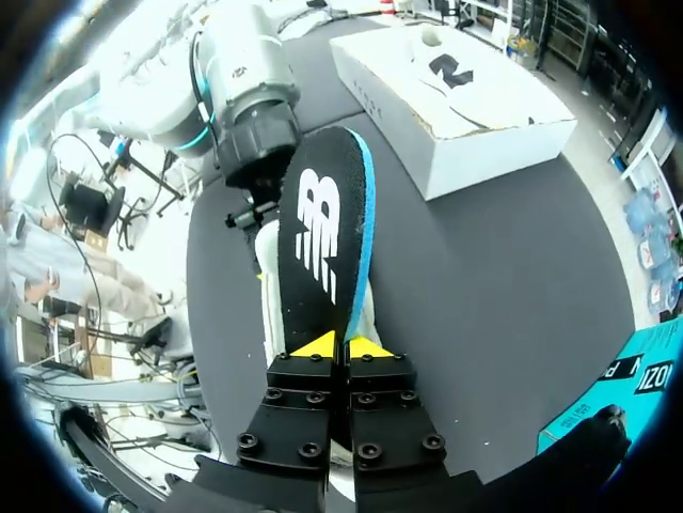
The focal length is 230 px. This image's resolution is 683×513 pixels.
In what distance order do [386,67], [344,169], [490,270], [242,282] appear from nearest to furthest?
[344,169] < [490,270] < [242,282] < [386,67]

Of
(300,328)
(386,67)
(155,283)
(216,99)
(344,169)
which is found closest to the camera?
(344,169)

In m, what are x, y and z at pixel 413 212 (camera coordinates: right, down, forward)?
(0.084, -0.047, 0.259)

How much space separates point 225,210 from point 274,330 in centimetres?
25.9

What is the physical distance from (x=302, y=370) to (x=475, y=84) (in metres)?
0.413

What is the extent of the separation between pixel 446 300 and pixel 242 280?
0.253 meters

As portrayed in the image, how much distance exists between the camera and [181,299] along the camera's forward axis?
4.136 feet

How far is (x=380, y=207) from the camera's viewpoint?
27.1 centimetres

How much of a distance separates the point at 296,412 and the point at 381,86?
31.5 centimetres

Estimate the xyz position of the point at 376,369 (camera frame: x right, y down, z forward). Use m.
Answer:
(0.012, 0.044, 0.076)

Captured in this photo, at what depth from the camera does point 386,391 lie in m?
0.071

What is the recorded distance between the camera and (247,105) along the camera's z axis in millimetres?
167

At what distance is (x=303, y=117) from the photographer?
370 mm

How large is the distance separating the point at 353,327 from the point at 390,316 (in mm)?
137

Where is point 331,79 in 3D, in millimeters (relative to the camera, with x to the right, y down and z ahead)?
(-27, -392, 407)

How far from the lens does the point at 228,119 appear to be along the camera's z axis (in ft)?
0.579

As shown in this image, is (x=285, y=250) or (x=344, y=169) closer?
(x=344, y=169)

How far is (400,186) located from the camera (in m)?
0.275

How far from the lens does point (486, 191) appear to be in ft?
0.804

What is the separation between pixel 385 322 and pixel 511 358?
0.156 meters

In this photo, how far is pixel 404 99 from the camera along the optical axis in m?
0.190

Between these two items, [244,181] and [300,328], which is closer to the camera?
[300,328]
